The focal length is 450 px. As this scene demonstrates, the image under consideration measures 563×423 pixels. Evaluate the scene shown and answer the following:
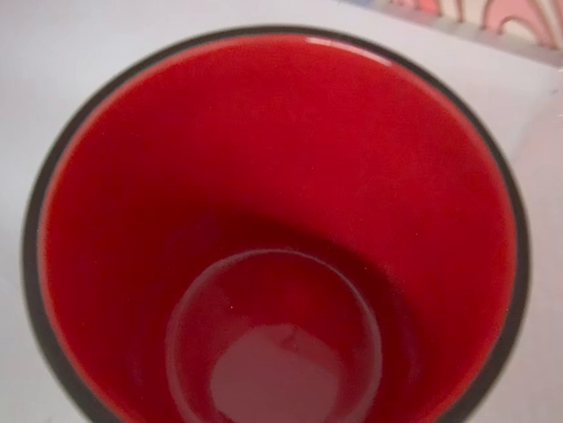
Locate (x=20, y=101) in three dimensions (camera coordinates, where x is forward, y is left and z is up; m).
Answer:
(0.368, 0.207, 0.079)

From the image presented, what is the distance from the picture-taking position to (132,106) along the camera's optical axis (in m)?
0.09

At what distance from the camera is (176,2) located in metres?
0.41

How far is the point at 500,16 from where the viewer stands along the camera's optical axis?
373 mm

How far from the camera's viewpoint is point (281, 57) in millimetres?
95

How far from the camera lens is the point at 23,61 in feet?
1.28

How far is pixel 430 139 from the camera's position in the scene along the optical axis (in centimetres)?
9.0

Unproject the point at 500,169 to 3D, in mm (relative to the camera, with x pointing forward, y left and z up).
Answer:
(79, -37, 6)

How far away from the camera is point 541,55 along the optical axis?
36.2 cm

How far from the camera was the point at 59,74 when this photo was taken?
37.9 cm

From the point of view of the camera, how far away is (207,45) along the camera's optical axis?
9.4 centimetres

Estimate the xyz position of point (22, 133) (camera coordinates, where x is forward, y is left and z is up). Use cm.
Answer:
(35.2, 19.8, 5.3)
